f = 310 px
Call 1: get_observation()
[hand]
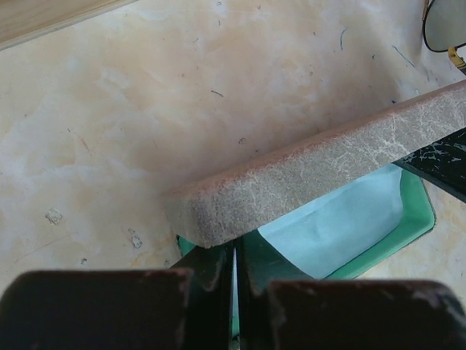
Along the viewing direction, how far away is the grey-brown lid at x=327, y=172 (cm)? 9.8 cm
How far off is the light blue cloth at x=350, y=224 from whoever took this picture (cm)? 19.5 cm
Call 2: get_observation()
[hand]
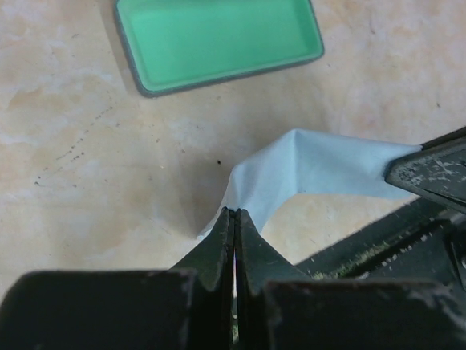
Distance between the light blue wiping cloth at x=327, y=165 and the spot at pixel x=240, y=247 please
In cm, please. 8.9 cm
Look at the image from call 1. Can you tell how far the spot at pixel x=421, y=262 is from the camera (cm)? 21.4 cm
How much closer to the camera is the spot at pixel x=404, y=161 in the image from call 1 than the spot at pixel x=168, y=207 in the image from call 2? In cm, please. 4.4 cm
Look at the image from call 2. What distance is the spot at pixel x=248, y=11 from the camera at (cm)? 25.6 cm
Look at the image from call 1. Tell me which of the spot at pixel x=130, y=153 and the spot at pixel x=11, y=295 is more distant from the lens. the spot at pixel x=130, y=153
